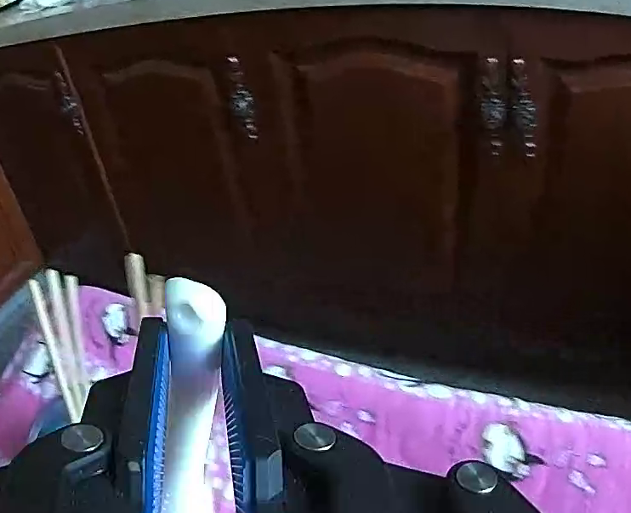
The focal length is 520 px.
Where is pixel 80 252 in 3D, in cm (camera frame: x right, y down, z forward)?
(-61.8, -0.4, 129.1)

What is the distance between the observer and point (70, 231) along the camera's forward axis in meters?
1.253

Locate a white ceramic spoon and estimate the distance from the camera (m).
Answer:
(192, 417), 0.129 m

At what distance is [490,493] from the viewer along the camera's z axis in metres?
0.075

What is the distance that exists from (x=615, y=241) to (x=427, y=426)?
556 millimetres

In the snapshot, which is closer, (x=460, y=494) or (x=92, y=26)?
(x=460, y=494)

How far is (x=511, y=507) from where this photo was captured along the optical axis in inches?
2.82

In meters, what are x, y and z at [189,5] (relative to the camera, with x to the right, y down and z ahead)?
(-0.180, -0.384, 0.721)

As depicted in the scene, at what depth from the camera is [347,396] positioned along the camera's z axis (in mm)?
419

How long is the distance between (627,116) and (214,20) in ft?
2.083

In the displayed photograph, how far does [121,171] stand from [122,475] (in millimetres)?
1059

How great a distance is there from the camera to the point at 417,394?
406 mm

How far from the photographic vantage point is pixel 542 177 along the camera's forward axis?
2.410ft

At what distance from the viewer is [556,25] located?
58.6 centimetres

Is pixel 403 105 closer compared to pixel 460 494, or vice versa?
pixel 460 494

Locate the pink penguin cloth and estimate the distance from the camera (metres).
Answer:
(562, 459), 0.350 metres

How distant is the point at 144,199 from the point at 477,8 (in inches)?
30.22

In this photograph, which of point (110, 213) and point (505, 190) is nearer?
point (505, 190)

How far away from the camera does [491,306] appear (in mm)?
925
